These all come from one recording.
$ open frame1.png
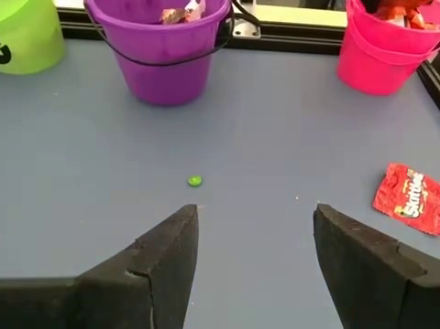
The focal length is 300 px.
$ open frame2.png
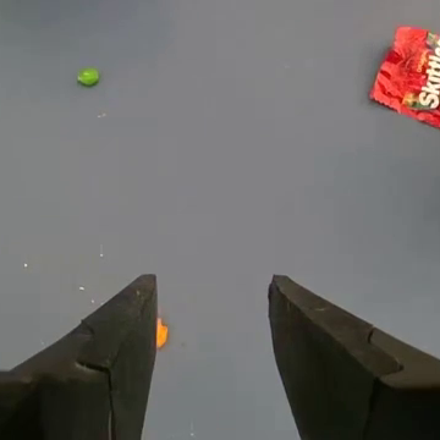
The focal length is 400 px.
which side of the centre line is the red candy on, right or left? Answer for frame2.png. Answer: Right.
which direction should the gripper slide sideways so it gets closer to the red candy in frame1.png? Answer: Right.
